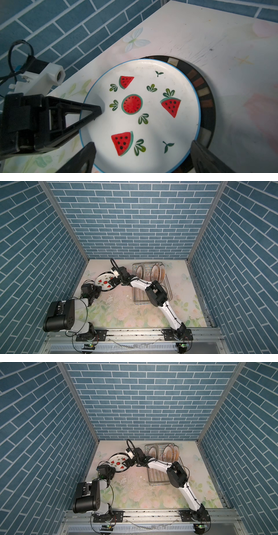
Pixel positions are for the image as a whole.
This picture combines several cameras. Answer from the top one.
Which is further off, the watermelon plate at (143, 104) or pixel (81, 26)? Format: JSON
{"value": "pixel (81, 26)"}

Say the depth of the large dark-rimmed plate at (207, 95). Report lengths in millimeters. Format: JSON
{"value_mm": 159}

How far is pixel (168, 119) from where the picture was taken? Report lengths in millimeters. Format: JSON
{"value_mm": 160}

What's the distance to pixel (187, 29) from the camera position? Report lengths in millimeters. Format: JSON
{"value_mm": 282}

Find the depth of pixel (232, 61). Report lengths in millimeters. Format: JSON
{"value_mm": 198}

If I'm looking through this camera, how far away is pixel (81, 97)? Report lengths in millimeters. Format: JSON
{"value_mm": 288}

